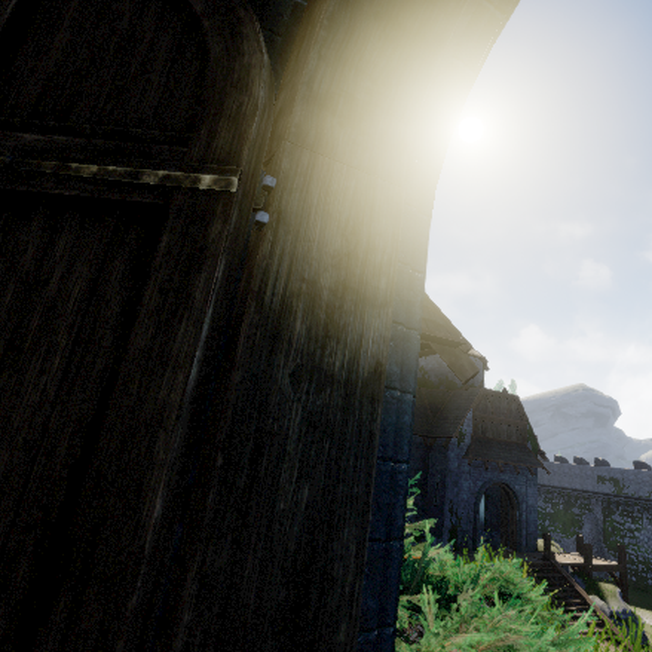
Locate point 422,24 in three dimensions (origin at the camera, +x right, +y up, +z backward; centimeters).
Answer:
(26, 82, -118)

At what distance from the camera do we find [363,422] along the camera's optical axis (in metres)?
1.11

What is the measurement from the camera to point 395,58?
121cm

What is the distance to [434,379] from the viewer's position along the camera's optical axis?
33328 mm

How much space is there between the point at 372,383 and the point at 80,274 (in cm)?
66

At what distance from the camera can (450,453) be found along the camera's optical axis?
93.6 feet

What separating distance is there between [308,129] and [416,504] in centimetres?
3109

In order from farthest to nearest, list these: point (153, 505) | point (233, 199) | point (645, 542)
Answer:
point (645, 542)
point (233, 199)
point (153, 505)

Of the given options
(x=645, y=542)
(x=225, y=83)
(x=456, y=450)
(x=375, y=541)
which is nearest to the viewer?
(x=225, y=83)

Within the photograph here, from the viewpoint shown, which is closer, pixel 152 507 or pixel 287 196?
pixel 152 507

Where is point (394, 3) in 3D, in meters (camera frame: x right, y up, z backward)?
(0.18, 0.84, -1.15)

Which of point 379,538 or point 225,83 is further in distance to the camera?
point 379,538

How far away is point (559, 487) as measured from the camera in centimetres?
5364

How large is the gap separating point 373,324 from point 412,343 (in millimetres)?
257

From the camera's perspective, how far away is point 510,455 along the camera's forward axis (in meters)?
28.9

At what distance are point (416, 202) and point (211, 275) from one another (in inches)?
30.1

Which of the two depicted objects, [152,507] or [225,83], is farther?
[225,83]

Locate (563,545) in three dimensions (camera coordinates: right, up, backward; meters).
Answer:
(25.28, -23.06, -50.59)

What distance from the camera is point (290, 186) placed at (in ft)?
3.73

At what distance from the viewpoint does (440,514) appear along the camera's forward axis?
28679mm

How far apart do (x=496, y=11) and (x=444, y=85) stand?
0.26 m

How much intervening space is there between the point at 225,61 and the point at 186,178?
32 cm

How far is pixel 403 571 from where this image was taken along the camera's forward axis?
3.18 metres
